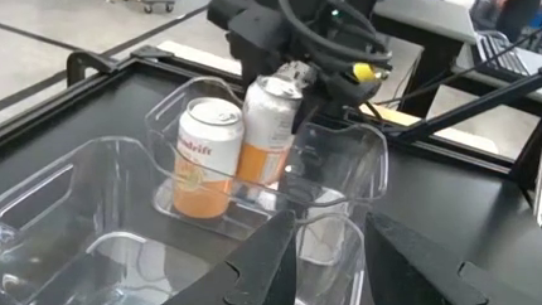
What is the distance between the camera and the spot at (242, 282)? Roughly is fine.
About 7 cm.
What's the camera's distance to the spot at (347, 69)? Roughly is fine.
About 37 cm.
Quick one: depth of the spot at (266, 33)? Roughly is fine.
About 35 cm.
